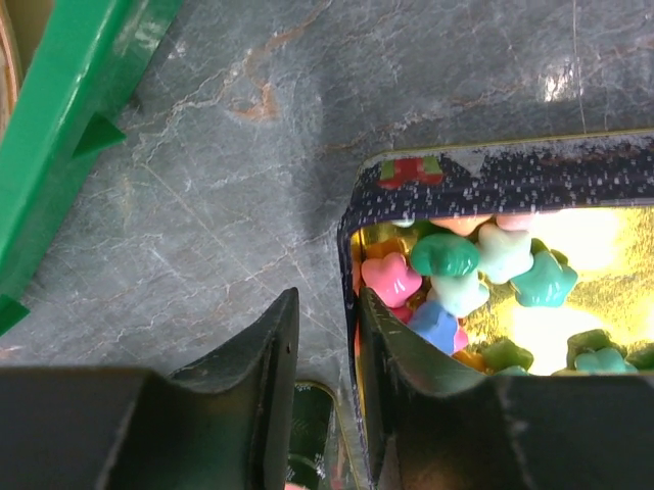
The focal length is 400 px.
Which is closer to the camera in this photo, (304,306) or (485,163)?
(485,163)

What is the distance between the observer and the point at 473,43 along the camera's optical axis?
12.6cm

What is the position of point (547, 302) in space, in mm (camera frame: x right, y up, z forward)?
(80, -21, 149)

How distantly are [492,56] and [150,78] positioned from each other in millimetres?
120

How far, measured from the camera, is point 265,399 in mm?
71

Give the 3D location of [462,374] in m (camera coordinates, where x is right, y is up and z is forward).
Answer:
(0.024, -0.023, 0.073)

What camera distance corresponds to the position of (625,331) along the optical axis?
17.1cm

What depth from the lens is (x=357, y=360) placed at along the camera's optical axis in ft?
0.473

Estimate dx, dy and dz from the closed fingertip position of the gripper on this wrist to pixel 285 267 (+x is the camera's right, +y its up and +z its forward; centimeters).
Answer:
(-2.0, 0.9, 3.2)

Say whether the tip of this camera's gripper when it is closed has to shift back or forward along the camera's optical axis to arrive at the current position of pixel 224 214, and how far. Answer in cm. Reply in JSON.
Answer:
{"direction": "forward", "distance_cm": 2.3}

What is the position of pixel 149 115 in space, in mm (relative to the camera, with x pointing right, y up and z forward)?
(-71, 51, 154)

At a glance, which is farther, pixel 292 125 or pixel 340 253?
pixel 292 125

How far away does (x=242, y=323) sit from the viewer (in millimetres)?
203

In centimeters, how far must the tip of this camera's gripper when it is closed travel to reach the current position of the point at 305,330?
5.6

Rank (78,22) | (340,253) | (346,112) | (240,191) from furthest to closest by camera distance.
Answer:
(240,191) > (346,112) > (340,253) > (78,22)

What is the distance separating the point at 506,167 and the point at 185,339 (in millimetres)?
179

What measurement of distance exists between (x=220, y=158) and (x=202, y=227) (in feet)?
0.112

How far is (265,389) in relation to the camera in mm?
71

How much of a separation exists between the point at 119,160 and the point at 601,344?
0.223 m

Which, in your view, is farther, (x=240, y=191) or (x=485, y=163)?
(x=240, y=191)

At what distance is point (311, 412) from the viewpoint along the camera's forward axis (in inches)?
8.00

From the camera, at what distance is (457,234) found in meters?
0.145

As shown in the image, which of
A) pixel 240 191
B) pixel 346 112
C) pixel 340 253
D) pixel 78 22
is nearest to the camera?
pixel 78 22

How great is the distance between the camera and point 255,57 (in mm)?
138

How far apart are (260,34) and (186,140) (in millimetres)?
50

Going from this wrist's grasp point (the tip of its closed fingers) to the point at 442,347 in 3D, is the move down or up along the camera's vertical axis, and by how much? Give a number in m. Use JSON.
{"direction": "down", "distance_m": 0.020}

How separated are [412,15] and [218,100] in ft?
0.240
